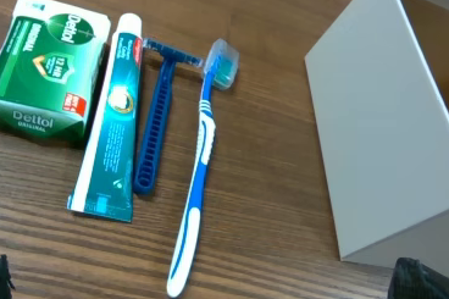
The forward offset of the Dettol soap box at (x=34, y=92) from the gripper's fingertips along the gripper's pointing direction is 5 in.
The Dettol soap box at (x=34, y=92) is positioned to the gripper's left.
